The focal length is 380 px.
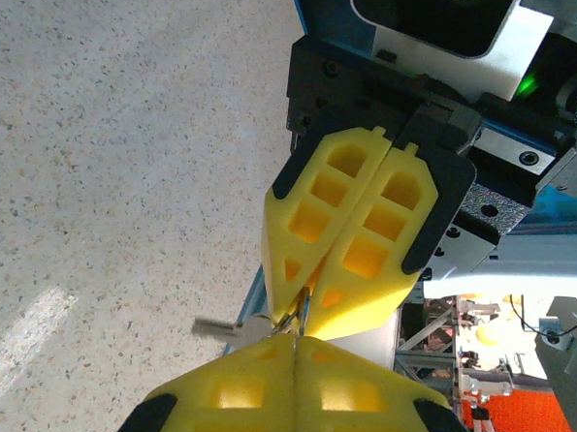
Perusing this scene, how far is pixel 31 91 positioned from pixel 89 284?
109 mm

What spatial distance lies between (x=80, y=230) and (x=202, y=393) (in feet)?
0.61

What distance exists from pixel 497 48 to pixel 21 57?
21.8cm

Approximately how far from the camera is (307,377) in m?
0.07

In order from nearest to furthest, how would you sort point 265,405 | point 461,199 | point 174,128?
1. point 265,405
2. point 461,199
3. point 174,128

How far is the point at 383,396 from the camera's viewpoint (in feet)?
0.21

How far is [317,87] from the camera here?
14.1cm

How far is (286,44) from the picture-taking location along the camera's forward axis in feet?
1.62

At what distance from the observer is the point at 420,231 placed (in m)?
0.11

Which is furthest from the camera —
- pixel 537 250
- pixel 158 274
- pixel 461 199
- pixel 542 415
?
pixel 542 415

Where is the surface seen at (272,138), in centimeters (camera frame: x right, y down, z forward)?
(-1.9, -9.0, 43.6)

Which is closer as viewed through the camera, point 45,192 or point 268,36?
point 45,192

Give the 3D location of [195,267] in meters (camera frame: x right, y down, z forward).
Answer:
(-0.074, 0.041, 0.301)

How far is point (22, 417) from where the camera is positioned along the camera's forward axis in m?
0.18

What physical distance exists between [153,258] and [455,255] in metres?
0.20

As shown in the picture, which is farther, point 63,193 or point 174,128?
point 174,128

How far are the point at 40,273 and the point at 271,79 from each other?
334 millimetres

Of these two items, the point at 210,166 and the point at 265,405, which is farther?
the point at 210,166

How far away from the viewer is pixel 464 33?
10.3 centimetres

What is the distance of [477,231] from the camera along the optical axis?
0.15 metres

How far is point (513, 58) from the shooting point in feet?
0.38

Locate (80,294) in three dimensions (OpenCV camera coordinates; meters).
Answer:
(-0.118, 0.045, 0.211)

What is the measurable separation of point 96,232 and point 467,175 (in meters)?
0.20
